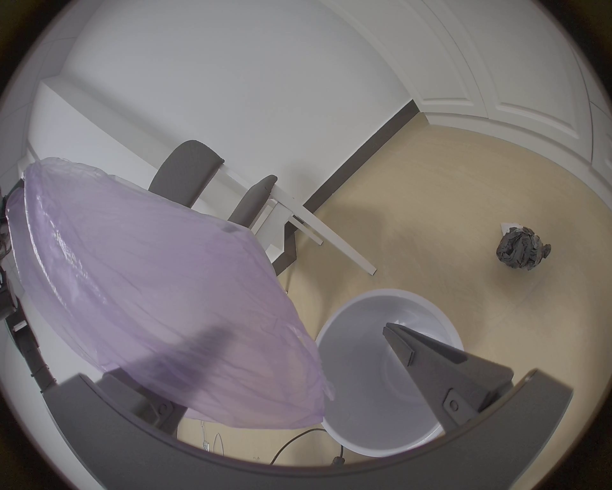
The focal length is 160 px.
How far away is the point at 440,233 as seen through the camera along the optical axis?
403 millimetres

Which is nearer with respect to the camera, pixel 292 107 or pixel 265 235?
pixel 265 235

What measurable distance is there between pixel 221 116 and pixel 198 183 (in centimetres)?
48.2

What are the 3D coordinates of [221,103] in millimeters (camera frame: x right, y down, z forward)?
(-448, -752, 647)

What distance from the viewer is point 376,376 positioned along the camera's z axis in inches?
12.20

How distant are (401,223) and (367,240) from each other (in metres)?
0.146

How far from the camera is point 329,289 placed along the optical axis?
0.646 metres

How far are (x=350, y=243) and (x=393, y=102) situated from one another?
90.2cm

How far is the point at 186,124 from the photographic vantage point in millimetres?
671

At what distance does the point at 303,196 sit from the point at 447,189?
0.792 metres

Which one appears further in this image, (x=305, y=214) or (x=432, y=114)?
(x=432, y=114)

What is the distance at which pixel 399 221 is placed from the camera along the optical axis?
1.780ft

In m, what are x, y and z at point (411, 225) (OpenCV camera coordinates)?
(0.356, -0.068, 0.499)

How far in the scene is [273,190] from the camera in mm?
332

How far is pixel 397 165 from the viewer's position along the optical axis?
69.3 centimetres

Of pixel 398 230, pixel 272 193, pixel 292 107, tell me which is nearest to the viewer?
pixel 272 193

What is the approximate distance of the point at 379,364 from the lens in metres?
0.334

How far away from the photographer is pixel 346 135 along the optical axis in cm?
83.5

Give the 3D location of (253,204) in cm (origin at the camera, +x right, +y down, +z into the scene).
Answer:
(-10.1, -7.9, 30.6)

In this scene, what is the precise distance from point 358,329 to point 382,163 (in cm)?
85.2

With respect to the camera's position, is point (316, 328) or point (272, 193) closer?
point (272, 193)

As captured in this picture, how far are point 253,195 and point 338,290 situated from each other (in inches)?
18.01

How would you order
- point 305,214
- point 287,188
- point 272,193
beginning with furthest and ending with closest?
point 287,188 → point 305,214 → point 272,193
